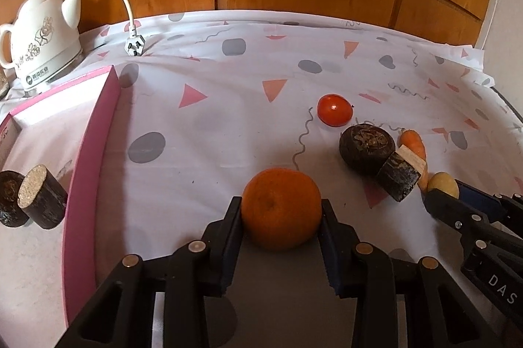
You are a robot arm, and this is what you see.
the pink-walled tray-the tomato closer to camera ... the pink-walled tray
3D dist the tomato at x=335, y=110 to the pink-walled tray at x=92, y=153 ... 0.183 m
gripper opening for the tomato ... 0.031 m
